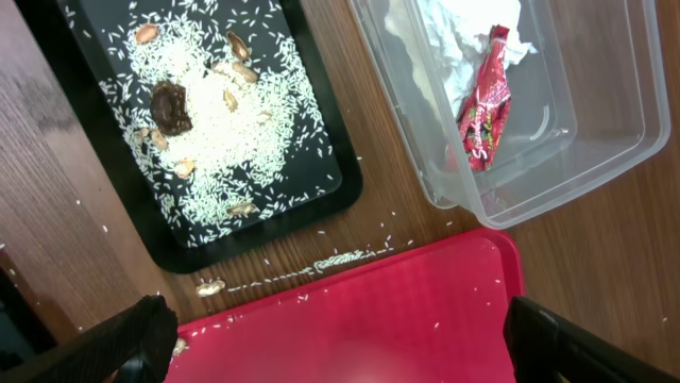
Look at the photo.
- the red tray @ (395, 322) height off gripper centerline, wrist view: 222 mm down
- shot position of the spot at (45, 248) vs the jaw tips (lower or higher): higher
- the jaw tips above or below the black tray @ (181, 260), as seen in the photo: below
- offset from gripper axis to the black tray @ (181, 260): 143 mm left and 119 mm down
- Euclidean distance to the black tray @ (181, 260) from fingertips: 259 mm
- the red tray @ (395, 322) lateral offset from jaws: 61 mm right
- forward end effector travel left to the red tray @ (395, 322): 205 mm
